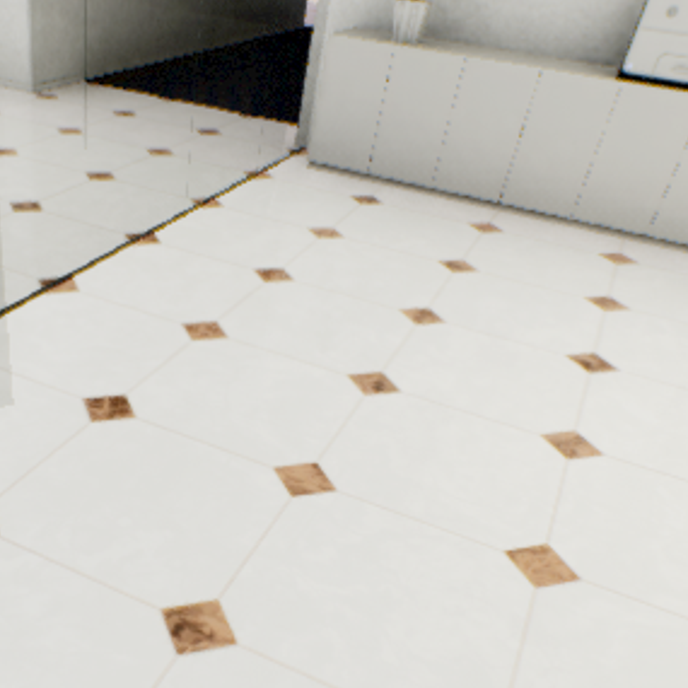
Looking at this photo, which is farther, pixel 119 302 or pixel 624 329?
pixel 624 329

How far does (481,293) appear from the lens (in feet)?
13.8

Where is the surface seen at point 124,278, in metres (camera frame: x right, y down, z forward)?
(-1.04, -0.30, 3.65)

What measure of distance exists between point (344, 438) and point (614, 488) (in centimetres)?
92

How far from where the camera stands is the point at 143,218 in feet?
14.4

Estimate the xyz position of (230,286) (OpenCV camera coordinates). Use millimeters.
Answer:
(-558, -260, 3774)

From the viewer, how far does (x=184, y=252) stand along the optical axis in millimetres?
4061

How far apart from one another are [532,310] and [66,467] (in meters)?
2.55

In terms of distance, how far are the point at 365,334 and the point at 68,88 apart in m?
4.76

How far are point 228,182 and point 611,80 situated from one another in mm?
2221

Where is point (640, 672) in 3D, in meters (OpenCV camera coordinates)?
(0.75, 0.85, 2.03)

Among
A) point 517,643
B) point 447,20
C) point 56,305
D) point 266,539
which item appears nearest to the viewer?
point 517,643

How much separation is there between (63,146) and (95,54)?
2.33m

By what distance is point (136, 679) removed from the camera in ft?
5.40

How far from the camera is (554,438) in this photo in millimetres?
3028

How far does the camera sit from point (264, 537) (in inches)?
86.6

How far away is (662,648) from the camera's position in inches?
83.9

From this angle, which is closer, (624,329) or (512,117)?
(624,329)

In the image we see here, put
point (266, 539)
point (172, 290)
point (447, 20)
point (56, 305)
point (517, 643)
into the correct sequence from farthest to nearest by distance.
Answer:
point (447, 20), point (172, 290), point (56, 305), point (266, 539), point (517, 643)

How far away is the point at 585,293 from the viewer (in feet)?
14.5

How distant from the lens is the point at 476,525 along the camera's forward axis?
246 cm

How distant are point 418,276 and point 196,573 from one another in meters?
2.55

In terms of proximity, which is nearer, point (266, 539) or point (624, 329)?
point (266, 539)
